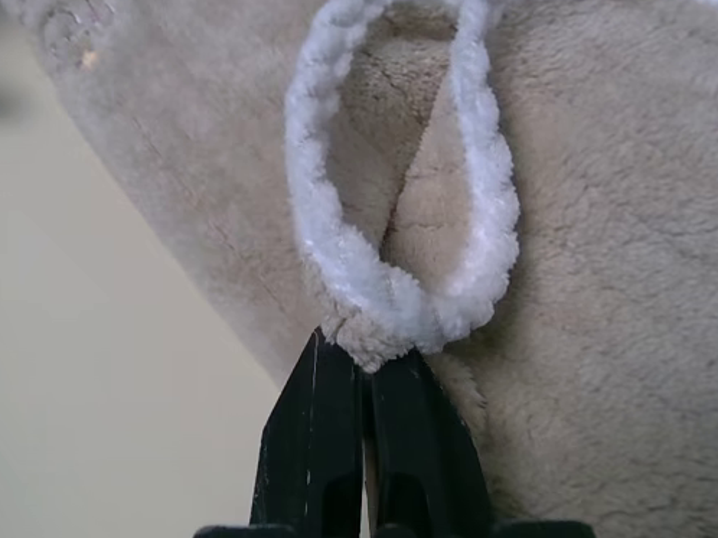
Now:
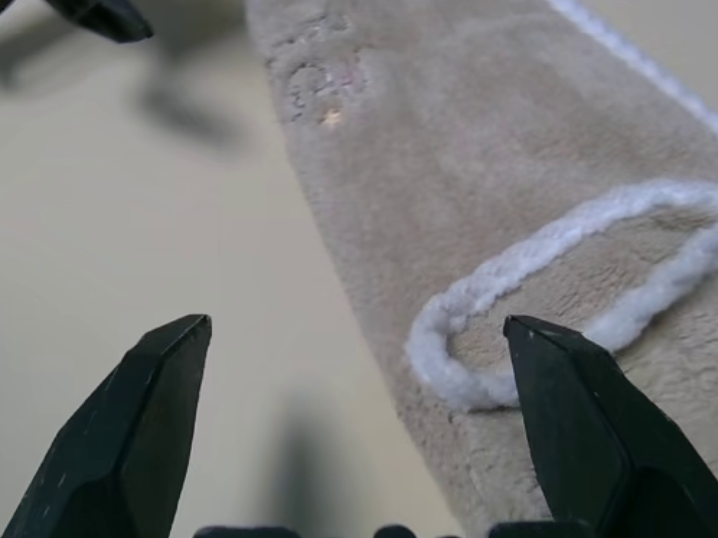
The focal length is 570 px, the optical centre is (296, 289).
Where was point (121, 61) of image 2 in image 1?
out of view
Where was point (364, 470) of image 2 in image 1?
[177, 351]
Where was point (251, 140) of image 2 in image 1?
[29, 101]
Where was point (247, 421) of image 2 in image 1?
[75, 347]
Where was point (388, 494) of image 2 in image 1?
[200, 362]
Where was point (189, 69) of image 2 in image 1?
out of view
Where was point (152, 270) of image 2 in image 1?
out of view
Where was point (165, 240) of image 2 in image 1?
out of view
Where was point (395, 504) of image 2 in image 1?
[206, 368]
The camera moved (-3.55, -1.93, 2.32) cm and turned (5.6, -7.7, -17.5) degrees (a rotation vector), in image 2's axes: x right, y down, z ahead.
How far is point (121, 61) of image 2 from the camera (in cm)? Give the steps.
Same point in image 1: out of view, so can't triangulate
Estimated depth ≈ 29.4 cm
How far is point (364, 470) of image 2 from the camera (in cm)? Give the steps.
Same point in image 1: (177, 351)
Lens distortion: small
Without the rotation = (177, 351) rotated by (-5.6, 7.7, 17.5) degrees = (232, 378)
Shift in x = 232 − 364 = -132 px
Pixels from centre = 232 − 296 = -64 px
Depth = (focal length × move right − pixels from centre × move ahead) / shift = (570 × (-3.55) − (-64) × 2.32) / (-132) = (-2023.5 − (-148.48)) / (-132) = -1875.02 / (-132) = 14.2 cm
